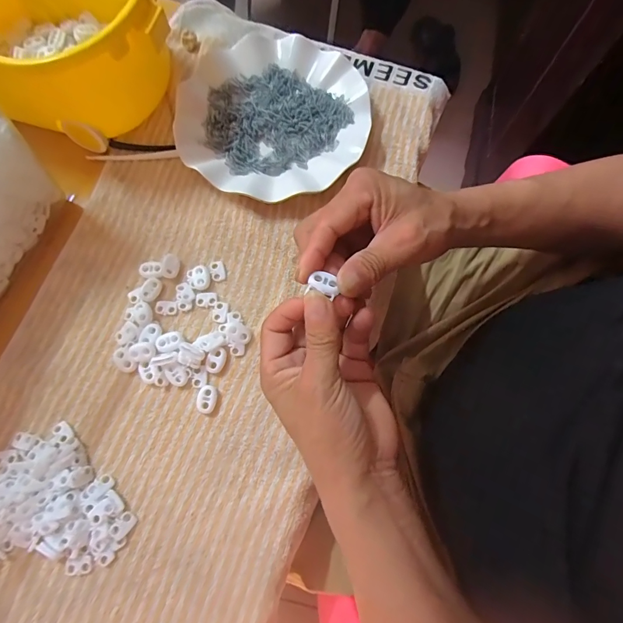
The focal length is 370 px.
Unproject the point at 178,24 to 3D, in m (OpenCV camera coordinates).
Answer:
(-0.145, -0.314, 0.409)

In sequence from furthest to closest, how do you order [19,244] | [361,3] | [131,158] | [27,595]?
[361,3]
[131,158]
[19,244]
[27,595]

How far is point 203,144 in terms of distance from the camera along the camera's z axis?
14.11 inches

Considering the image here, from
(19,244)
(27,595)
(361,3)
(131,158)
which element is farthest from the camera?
(361,3)

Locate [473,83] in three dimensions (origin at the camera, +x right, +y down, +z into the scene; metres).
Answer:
(0.516, -0.725, 1.188)

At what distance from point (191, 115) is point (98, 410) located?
285mm

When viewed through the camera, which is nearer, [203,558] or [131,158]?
[203,558]

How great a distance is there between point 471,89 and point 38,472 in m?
1.433

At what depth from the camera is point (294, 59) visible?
38.0cm

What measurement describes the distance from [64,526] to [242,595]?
0.461 ft

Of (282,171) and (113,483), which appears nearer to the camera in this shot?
(113,483)

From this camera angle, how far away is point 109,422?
306mm

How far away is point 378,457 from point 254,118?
0.328m

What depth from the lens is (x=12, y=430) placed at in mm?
302

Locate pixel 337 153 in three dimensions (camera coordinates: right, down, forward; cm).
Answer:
(2.5, -15.2, 35.8)

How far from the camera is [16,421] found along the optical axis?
0.304 m

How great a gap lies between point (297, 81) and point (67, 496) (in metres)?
0.422

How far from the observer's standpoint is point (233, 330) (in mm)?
314

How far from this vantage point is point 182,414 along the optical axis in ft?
1.004

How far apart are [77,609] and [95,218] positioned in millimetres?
315

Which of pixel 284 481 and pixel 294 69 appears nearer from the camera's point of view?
pixel 284 481

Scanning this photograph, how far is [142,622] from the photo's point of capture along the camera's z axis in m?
0.269

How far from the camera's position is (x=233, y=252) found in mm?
345
